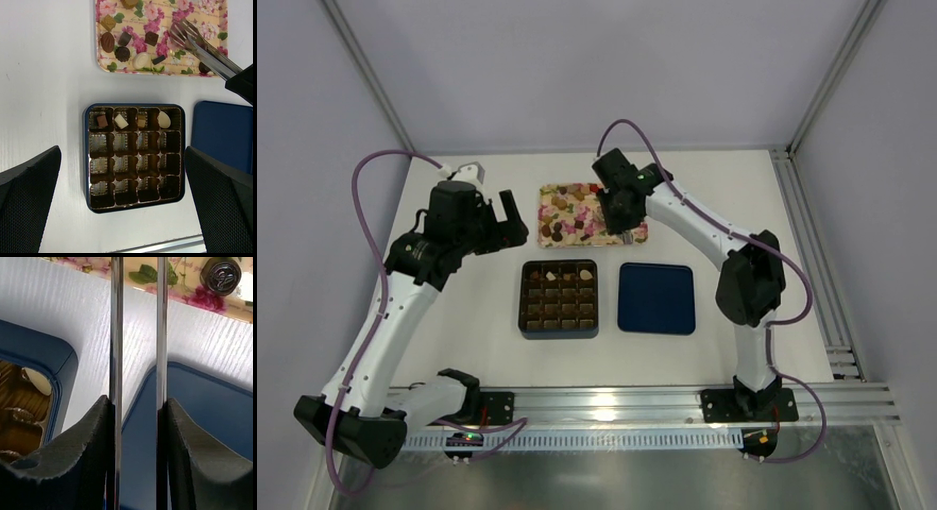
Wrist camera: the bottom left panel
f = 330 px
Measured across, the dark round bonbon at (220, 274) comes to 26 millimetres.
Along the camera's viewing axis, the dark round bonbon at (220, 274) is 227 millimetres out.
